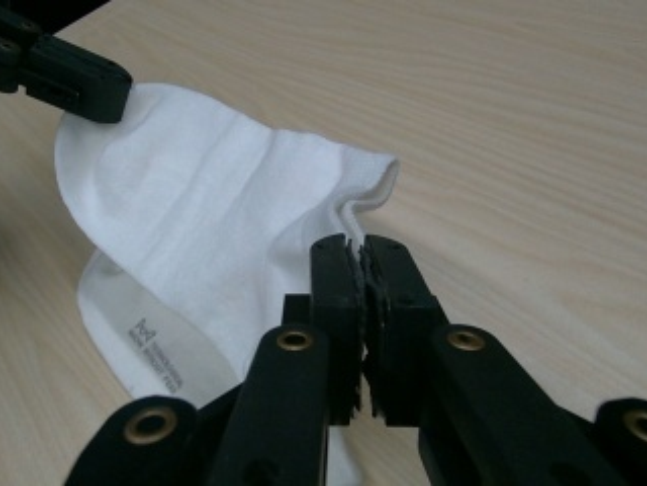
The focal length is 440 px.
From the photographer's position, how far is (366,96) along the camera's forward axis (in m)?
0.294

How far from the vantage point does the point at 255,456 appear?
4.9 centimetres

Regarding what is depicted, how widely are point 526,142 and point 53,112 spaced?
347 millimetres

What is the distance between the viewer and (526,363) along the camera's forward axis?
18.0cm

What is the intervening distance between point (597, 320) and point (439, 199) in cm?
9.2

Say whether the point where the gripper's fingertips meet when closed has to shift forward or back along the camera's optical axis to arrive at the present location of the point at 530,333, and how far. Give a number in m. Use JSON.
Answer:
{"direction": "forward", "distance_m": 0.074}

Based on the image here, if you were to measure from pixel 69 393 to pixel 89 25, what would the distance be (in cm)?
37.7

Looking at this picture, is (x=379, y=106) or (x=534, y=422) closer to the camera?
(x=534, y=422)

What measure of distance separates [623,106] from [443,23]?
0.462ft

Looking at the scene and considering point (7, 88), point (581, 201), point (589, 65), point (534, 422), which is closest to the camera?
point (534, 422)

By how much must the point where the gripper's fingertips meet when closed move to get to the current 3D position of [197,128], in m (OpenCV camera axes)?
(-0.061, -0.055, 0.075)

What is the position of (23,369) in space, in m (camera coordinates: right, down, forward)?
(-0.149, 0.063, 0.214)

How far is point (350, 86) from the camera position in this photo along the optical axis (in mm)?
302

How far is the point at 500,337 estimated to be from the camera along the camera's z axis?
18.8 centimetres

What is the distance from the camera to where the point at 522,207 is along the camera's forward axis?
0.733ft

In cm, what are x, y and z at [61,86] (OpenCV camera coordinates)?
(-11.3, -6.8, 18.7)

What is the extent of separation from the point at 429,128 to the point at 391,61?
0.075 m

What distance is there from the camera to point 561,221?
215 mm

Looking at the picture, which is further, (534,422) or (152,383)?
(152,383)

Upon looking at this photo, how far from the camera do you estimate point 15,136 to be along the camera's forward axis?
1.095ft

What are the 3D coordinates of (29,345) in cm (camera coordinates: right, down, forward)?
(-15.1, 5.2, 22.2)

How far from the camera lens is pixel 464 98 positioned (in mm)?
276

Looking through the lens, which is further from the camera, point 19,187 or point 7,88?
point 19,187

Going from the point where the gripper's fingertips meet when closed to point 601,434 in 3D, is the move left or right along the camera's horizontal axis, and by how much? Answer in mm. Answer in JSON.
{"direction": "right", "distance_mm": 28}

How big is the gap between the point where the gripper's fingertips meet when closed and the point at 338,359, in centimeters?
3.8

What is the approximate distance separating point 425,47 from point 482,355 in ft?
0.972

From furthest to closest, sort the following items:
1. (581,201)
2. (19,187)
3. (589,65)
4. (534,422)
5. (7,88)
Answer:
1. (19,187)
2. (589,65)
3. (581,201)
4. (7,88)
5. (534,422)
